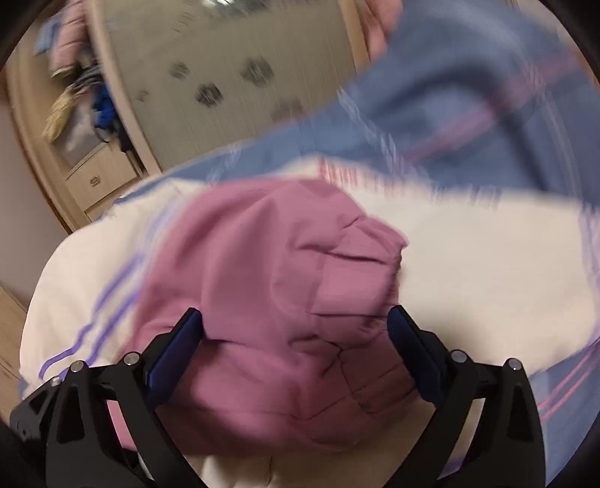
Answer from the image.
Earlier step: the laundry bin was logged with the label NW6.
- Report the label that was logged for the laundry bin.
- The laundry bin was logged with the label NW6.
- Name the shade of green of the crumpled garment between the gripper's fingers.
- The crumpled garment isn't green; it is a dusty pink or mauve.
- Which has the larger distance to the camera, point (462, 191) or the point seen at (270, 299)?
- Point (462, 191) sits farther back.
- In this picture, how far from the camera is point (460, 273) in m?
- 0.138 m from the camera.
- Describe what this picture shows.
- A black two-fingered gripper is positioned around a crumpled pink garment lying on white and blue bedding, with a wardrobe behind it.
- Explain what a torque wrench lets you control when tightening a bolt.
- It lets you control how much turning force is applied to the bolt.
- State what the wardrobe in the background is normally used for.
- Storing clothes
